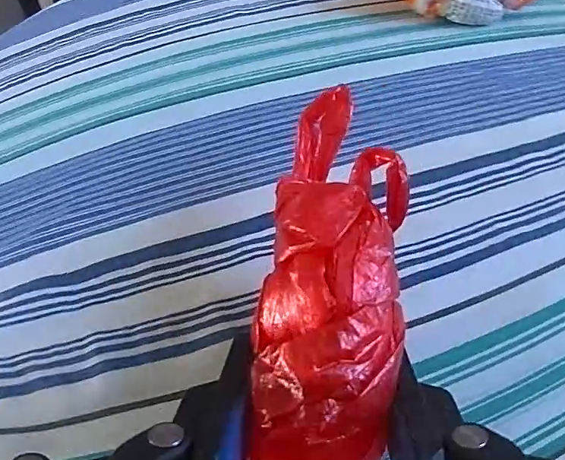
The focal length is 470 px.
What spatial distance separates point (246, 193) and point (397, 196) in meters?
0.068

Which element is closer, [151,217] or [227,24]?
[151,217]

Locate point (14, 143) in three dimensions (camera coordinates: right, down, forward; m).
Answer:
(-0.138, -0.043, 0.208)

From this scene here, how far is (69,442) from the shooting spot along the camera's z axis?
124 mm

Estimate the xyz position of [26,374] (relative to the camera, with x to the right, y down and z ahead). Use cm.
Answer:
(-8.9, 5.0, 13.8)

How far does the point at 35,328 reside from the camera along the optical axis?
14.8cm

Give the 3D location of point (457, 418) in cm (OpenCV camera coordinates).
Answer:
(3.6, 3.9, 8.6)

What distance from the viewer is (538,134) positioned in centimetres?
18.7

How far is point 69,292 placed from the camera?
0.514 feet

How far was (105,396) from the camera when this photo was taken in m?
0.134

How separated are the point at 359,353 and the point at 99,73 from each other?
0.218 metres

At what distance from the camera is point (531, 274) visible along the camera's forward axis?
0.148 m

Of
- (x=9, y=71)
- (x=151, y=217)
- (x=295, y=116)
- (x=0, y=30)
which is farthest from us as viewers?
(x=0, y=30)

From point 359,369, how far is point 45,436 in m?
0.106

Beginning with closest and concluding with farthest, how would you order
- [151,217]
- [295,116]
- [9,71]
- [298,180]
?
1. [298,180]
2. [151,217]
3. [295,116]
4. [9,71]

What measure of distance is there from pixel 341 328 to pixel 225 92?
0.508 feet

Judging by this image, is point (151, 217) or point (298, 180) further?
point (151, 217)

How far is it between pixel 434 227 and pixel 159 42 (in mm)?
187

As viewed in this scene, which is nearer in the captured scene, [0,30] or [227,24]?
[227,24]

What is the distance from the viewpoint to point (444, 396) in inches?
3.69

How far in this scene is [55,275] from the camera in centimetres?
16.1

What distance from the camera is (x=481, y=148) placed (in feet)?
0.604

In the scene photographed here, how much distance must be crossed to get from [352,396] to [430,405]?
0.059 ft
